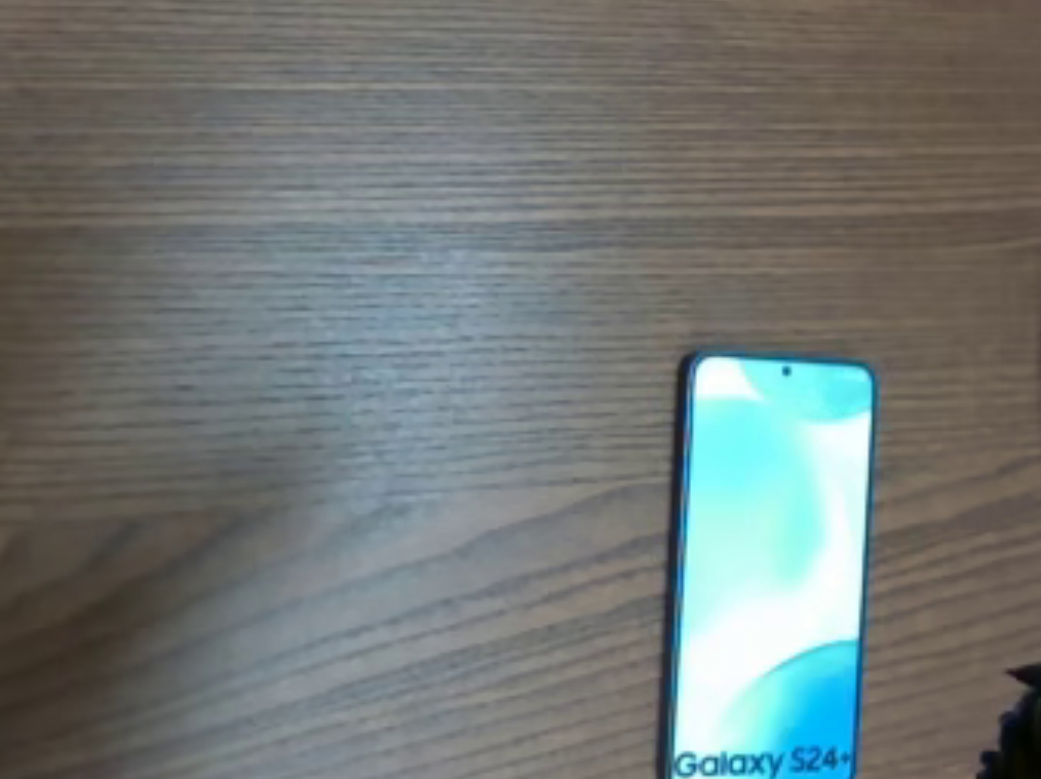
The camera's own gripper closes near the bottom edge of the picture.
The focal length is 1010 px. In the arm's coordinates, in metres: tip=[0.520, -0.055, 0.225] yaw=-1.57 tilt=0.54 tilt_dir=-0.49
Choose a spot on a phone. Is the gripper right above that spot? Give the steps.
Phone: at (774, 469)
Where the gripper would land: (247, 511)
Offset right in the picture ≈ 0.182 m
Offset up in the picture ≈ 0.014 m
Picture right, in the arm's axes = (cos(yaw), sin(yaw)) = (cos(-1.57), sin(-1.57)) = (0.001, -1.000)
Picture up, in the arm's axes = (-sin(yaw), cos(yaw)) = (1.000, 0.001)
Move = offset right × picture right + offset up × picture up = 0.182 × (0.001, -1.000) + 0.014 × (1.000, 0.001) = (0.014, -0.182) m
Target = tip + move = (0.520, -0.055) + (0.014, -0.182) = (0.534, -0.237) m
Length of the move = √(0.014² + (-0.182)²) = 0.183 m
Lined up (within 0.02 m)? 0.183 ≥ 0.02, so no
